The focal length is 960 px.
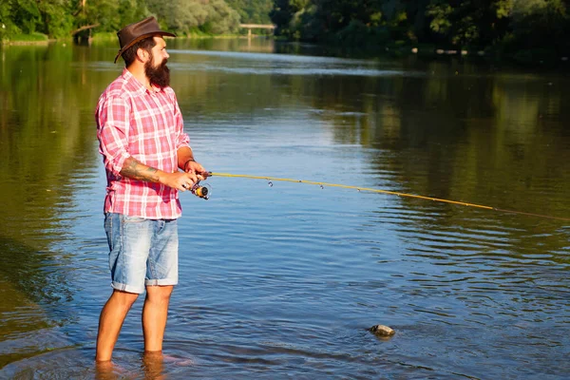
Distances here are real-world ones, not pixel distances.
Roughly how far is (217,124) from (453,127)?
4.97 metres

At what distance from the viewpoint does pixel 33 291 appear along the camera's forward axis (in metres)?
6.88

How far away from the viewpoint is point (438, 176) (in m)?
12.9

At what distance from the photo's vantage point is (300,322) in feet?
20.9

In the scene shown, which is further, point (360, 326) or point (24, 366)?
point (360, 326)

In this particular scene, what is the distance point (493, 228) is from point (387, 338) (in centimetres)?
389

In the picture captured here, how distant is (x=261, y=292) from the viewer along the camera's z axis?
7.08 meters

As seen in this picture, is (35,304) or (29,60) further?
(29,60)

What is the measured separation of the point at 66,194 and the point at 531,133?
1105cm

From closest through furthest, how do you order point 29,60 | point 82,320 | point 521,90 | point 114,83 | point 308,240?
point 114,83
point 82,320
point 308,240
point 521,90
point 29,60

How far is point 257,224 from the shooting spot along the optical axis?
31.1 feet

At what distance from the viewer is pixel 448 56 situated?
71938mm

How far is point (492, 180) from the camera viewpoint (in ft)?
41.2

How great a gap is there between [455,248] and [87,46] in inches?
2734

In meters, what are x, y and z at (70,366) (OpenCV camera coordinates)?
(-1.20, 0.99, 5.38)

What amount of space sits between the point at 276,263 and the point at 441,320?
1867 mm

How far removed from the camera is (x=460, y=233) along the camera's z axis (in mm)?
9367

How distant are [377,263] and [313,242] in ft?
2.81

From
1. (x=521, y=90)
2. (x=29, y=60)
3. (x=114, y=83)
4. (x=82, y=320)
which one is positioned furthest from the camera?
(x=29, y=60)

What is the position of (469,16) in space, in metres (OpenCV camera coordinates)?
(15.37, -14.42, 79.62)

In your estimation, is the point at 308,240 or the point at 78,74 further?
the point at 78,74

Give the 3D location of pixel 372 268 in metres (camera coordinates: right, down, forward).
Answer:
(0.73, 0.65, 7.97)

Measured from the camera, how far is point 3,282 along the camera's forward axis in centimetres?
705
